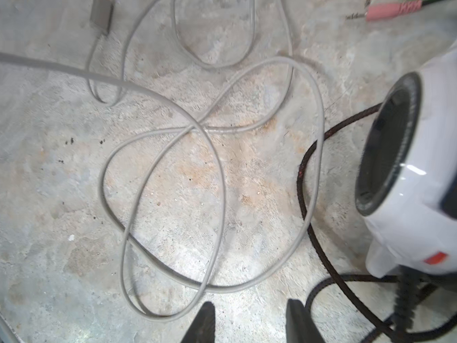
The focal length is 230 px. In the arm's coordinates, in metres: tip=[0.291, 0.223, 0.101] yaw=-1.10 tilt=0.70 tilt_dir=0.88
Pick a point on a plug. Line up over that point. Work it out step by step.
Plug: at (103, 0)
Spot straight below the gripper: (283, 271)
Gap right in the picture ~ -0.191 m
Gap up in the picture ~ 0.263 m
Picture right, in the arm's axes = (cos(yaw), sin(yaw)) = (cos(-1.10), sin(-1.10)) = (0.454, -0.891)
Picture up, in the arm's axes = (-sin(yaw), cos(yaw)) = (0.891, 0.454)
Move = gap right * picture right + gap up * picture up = -0.191 * (0.454, -0.891) + 0.263 * (0.891, 0.454) = (0.148, 0.290) m
Target = tip + move = (0.291, 0.223) + (0.148, 0.290) = (0.439, 0.513) m
Length of the move = sqrt(0.148**2 + 0.290**2) = 0.326 m
Lined up before moving (within 0.02 m)? 0.326 >= 0.02, so no
